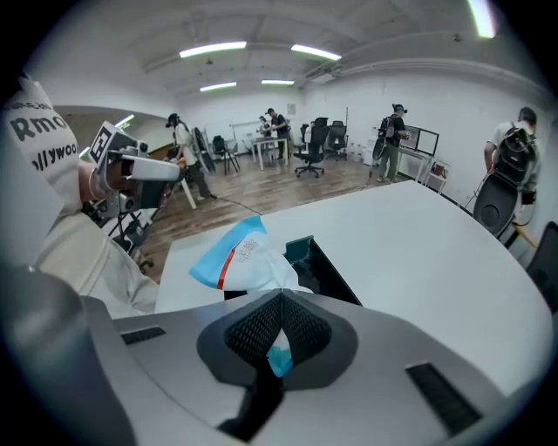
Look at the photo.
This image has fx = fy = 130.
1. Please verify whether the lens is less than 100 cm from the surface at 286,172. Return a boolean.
false
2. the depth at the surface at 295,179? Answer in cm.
~256.8 cm
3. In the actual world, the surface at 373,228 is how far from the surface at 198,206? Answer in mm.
~2484 mm
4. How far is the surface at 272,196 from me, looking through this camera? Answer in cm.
~204.8 cm
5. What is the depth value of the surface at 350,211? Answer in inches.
~12.4 in
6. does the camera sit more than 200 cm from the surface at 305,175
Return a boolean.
true
